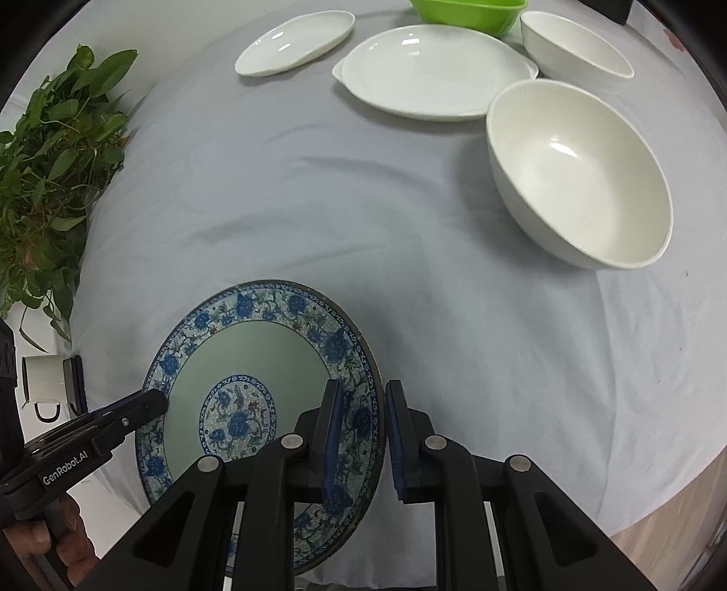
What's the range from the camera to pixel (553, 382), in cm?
13.0 cm
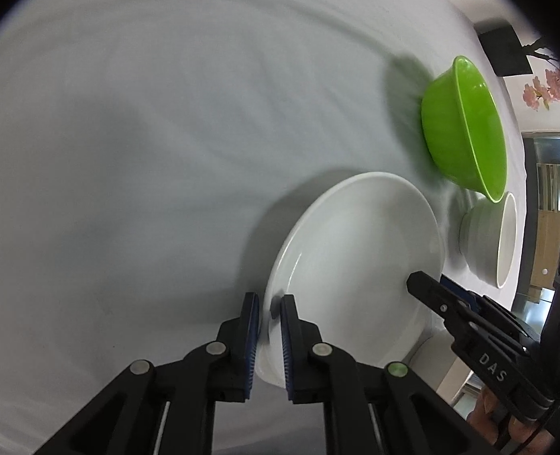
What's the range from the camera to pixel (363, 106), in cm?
13.8 cm
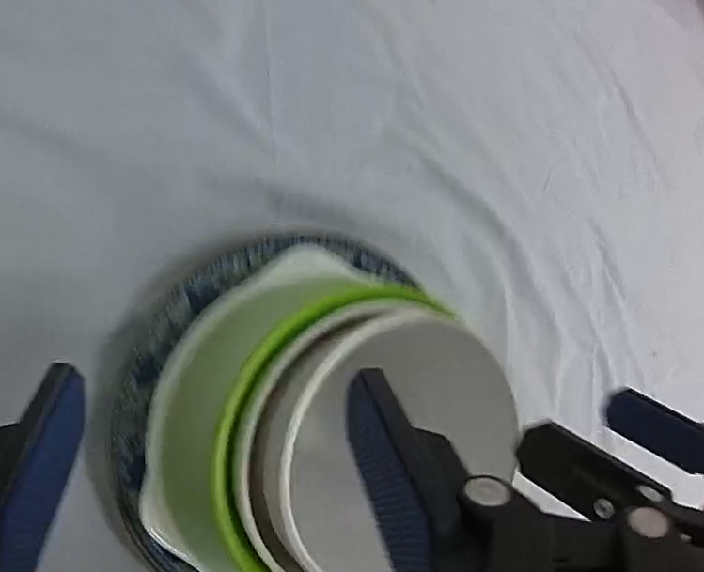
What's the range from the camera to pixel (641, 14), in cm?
51.0 cm
